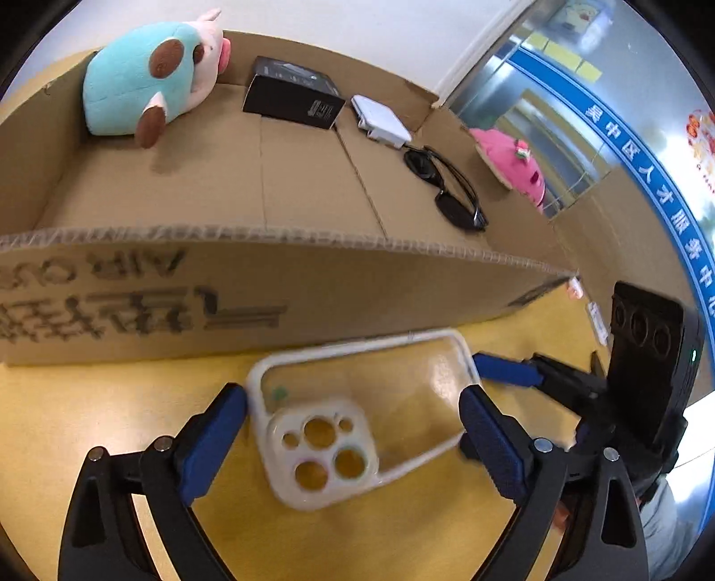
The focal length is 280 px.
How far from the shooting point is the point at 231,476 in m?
0.090

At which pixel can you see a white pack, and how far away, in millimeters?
(380, 119), 272 millimeters

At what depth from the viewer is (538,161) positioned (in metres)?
0.618

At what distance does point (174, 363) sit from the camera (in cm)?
10.0

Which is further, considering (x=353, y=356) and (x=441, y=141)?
(x=441, y=141)

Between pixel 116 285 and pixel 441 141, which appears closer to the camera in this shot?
pixel 116 285

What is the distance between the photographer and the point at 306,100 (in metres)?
0.206

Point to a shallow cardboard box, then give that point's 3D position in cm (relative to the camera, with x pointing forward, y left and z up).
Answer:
(286, 291), at (7.5, 1.9, 0.5)

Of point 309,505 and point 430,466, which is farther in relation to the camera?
point 430,466

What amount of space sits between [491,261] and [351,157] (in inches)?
7.52

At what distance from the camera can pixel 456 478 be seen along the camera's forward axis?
5.05 inches

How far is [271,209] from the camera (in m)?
0.153

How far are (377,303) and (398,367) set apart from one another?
0.060m

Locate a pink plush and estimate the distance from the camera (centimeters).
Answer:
(514,166), 38.2 centimeters

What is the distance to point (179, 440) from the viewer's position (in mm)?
65

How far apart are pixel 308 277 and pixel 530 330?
10.58 inches

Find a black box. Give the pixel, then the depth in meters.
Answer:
(291, 92), 0.193 meters

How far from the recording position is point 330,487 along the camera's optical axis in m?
0.099

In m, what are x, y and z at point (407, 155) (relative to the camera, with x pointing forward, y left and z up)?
(0.283, -0.064, 0.180)

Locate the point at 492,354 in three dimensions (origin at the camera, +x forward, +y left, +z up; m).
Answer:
(0.178, -0.100, -0.033)

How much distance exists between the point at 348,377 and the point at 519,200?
10.98 inches
